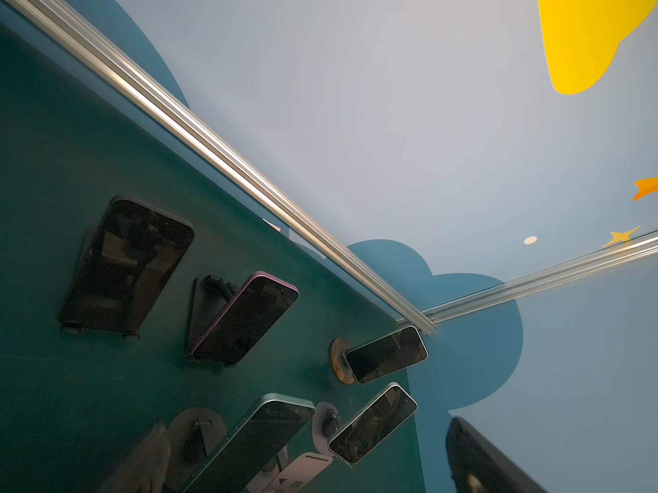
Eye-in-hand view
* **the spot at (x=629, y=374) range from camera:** 58.1 centimeters.
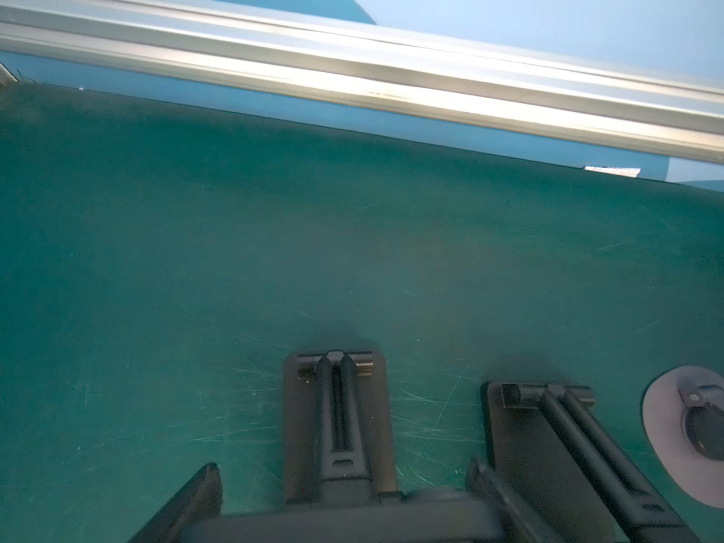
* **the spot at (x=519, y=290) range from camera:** 24.6 centimeters.
